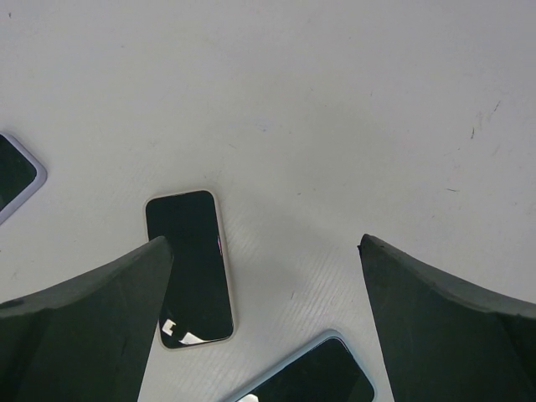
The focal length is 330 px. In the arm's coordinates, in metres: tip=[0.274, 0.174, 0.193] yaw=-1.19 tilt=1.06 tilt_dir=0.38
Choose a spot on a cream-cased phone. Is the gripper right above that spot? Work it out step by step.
Cream-cased phone: at (188, 268)
Where the gripper would land: (266, 255)
Error right in the picture: about -0.074 m
Error up in the picture: about -0.013 m
Picture right, in the arm's axes = (cos(yaw), sin(yaw)) = (cos(-1.19), sin(-1.19)) = (0.372, -0.928)
Picture up, in the arm's axes = (-sin(yaw), cos(yaw)) = (0.928, 0.372)
Move = error right * picture right + error up * picture up = -0.074 * (0.372, -0.928) + (-0.013) * (0.928, 0.372) = (-0.040, 0.064) m
New position = tip + move = (0.274, 0.174) + (-0.040, 0.064) = (0.234, 0.238) m
Length of the move = sqrt((-0.040)^2 + 0.064^2) = 0.075 m
Lined up (within 0.02 m)? 0.075 >= 0.02, so no
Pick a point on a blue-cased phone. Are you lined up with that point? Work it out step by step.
Blue-cased phone: at (310, 377)
Where the gripper would land: (266, 255)
Error right in the picture: about 0.042 m
Error up in the picture: about -0.114 m
Picture right, in the arm's axes = (cos(yaw), sin(yaw)) = (cos(-1.19), sin(-1.19)) = (0.372, -0.928)
Picture up, in the arm's axes = (-sin(yaw), cos(yaw)) = (0.928, 0.372)
Move = error right * picture right + error up * picture up = 0.042 * (0.372, -0.928) + (-0.114) * (0.928, 0.372) = (-0.090, -0.081) m
New position = tip + move = (0.274, 0.174) + (-0.090, -0.081) = (0.184, 0.093) m
Length of the move = sqrt((-0.090)^2 + (-0.081)^2) = 0.121 m
Lined up (within 0.02 m)? 0.121 >= 0.02, so no
